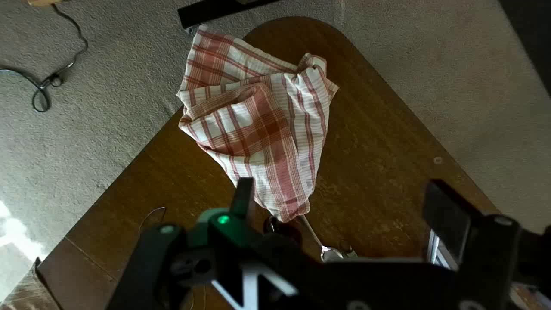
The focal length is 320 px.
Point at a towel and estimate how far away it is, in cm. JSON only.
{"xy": [255, 98], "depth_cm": 54.5}
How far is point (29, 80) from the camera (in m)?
1.47
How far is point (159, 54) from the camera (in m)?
1.36
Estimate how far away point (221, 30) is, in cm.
129.2
